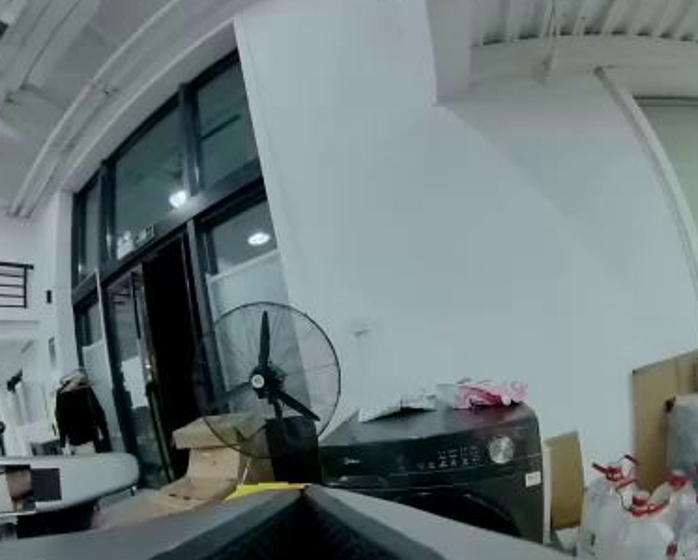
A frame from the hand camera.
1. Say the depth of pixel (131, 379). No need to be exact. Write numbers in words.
two hundred twenty-eight centimetres
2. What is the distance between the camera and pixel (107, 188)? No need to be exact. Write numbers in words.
three hundred one centimetres
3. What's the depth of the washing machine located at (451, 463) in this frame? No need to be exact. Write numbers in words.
fifty-six centimetres
